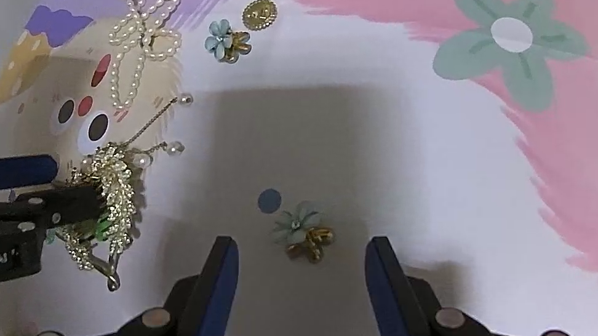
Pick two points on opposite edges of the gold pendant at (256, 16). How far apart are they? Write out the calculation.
Actual size ~ 2.1 cm
Endpoints: (243, 26), (274, 3)
Size in the image = sqrt((274 - 243)**2 + (26 - 3)**2) = 39 px
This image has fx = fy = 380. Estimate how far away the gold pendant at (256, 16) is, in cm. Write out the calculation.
Distance = focal length * actual size / size in the image = 380 * 2.1 / 39 = 20.5 cm
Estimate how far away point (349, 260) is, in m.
0.14
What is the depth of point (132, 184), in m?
0.18
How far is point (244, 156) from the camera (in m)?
0.17
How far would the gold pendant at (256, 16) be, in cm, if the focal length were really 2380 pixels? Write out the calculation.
Distance = focal length * actual size / size in the image = 2380 * 2.1 / 39 = 128.2 cm
